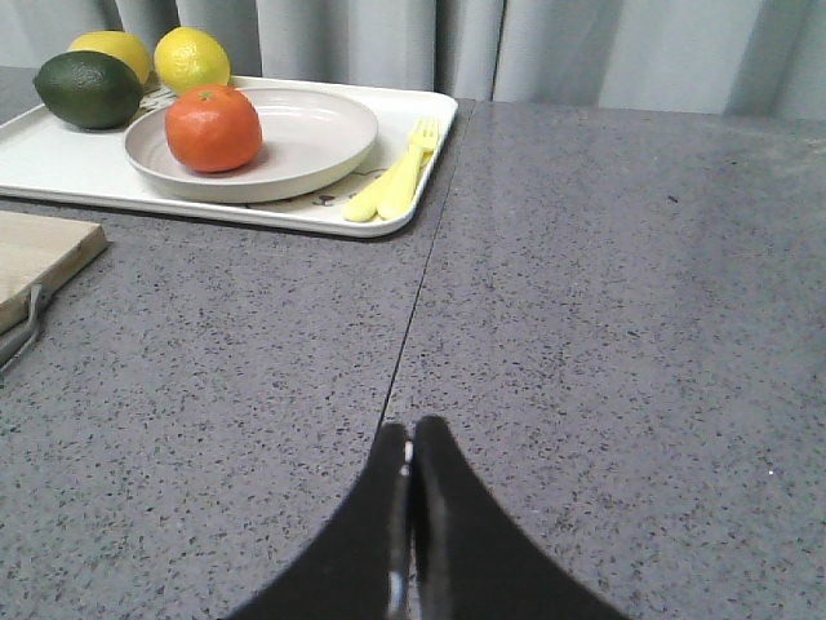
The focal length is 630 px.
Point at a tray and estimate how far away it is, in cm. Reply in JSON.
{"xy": [65, 160], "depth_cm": 52.8}
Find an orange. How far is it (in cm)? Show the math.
Position in the image: (213, 127)
Endpoints: (167, 135), (259, 122)
Span in the image = sqrt((259 - 167)^2 + (135 - 122)^2) = 93 px
Real span: about 6.8 cm
Depth = focal length * real span / span in the image = 630 * 6.8 / 93 = 46.1 cm
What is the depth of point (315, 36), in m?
0.683
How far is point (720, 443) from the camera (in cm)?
29.4
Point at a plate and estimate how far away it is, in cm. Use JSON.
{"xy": [316, 136], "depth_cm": 57.3}
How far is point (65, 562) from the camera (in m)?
0.247
